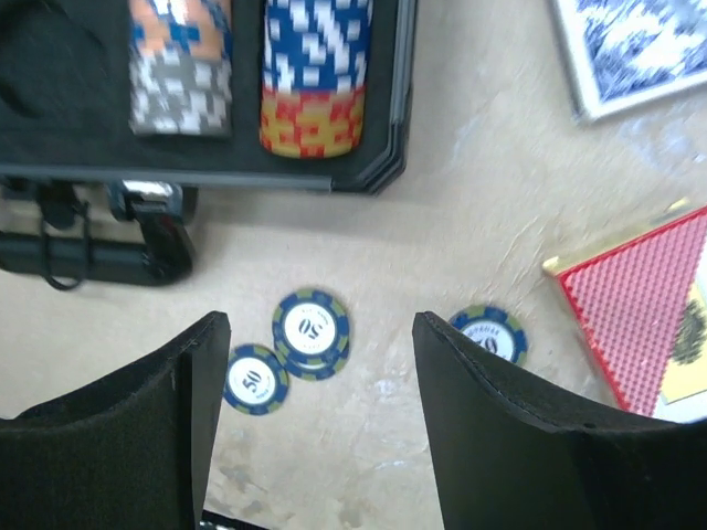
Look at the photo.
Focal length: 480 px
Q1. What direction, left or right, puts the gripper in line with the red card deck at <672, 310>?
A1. right

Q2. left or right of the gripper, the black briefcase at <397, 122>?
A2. right

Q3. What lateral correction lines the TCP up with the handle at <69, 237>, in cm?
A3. 13.0 left

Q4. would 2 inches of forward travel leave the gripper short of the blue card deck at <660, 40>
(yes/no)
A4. Yes

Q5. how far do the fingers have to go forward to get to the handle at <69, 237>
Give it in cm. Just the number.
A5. 8.6

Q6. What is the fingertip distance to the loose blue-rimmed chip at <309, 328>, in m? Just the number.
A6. 0.096

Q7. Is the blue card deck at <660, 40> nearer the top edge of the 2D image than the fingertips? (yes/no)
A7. Yes

